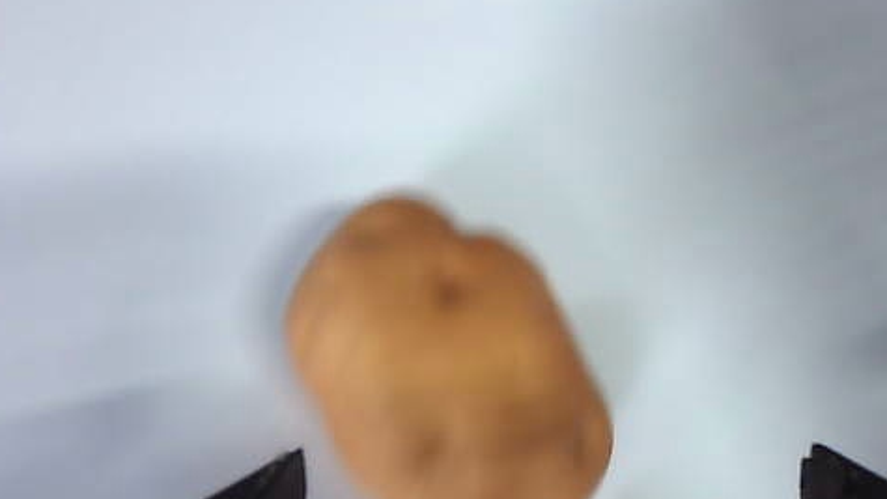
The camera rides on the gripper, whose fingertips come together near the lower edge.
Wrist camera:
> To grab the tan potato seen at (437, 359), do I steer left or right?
left
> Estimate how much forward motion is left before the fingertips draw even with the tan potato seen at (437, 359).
2.4 inches
